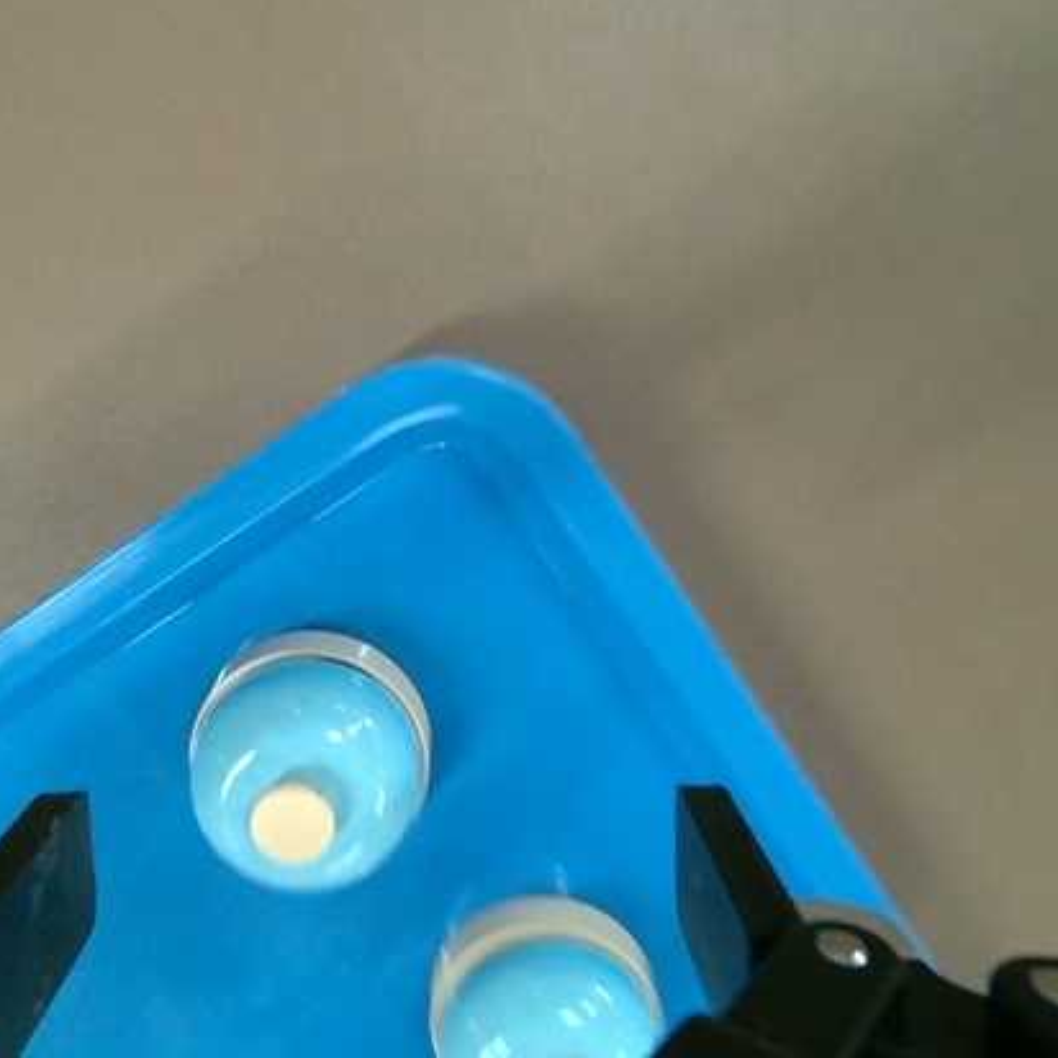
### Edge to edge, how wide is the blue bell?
6.0cm.

